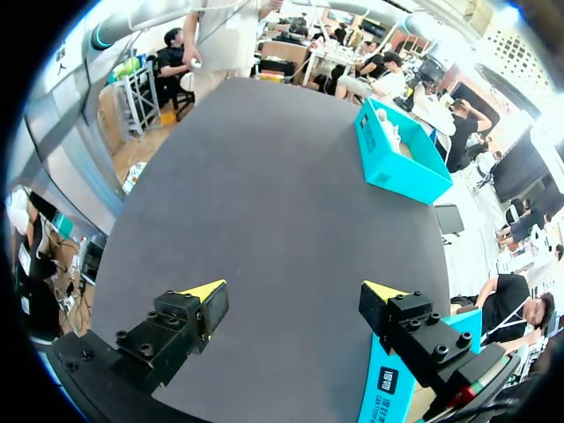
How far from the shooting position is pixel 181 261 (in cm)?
31.0

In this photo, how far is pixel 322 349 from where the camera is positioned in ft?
0.950

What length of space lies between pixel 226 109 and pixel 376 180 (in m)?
0.573

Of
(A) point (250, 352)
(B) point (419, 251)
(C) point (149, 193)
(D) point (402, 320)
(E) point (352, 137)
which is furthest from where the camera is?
(E) point (352, 137)

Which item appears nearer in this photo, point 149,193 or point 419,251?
point 149,193

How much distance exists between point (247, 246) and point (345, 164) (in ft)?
1.252

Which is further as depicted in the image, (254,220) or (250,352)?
(254,220)

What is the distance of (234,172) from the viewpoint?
438 millimetres

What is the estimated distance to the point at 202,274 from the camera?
310 mm

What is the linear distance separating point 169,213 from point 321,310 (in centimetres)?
38.3

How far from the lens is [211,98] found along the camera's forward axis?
1.960 feet

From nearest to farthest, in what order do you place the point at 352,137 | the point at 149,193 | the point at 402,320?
the point at 402,320
the point at 149,193
the point at 352,137

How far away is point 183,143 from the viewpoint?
451 millimetres

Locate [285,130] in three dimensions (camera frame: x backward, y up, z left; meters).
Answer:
(-0.562, 0.282, 0.029)

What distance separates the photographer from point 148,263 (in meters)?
0.286

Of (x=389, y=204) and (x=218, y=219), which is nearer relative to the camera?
(x=218, y=219)

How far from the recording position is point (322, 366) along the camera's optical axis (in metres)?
0.271

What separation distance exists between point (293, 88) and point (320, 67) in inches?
86.32

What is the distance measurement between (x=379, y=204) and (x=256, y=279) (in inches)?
15.40

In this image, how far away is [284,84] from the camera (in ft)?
2.550

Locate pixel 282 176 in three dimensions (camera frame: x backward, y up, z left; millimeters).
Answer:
(-463, 102, 32)

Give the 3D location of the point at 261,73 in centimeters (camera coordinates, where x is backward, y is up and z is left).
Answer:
(-161.2, 161.8, 38.0)

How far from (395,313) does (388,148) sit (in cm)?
46.9
